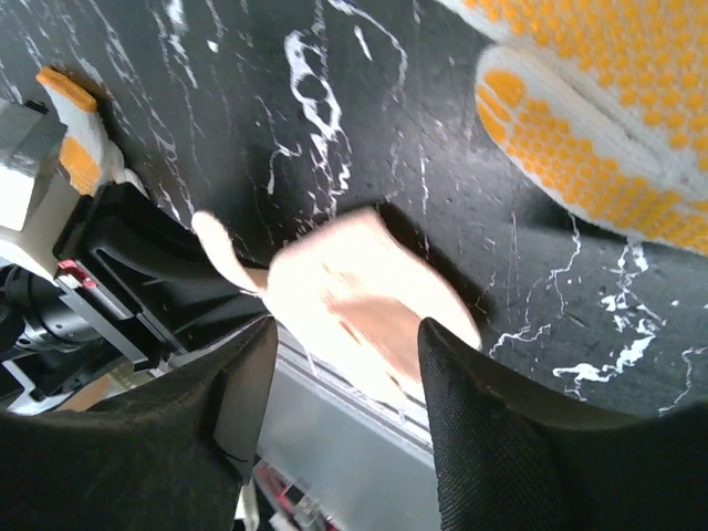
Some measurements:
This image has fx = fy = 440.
Input: Find the depth of the surface at 512,277.
Output: approximately 7 inches
Input: What's the camera's distance to the surface at 306,435?
Output: approximately 20 inches
Input: How far into the scene is the surface at 196,503, counting from the camera?
Output: approximately 3 inches
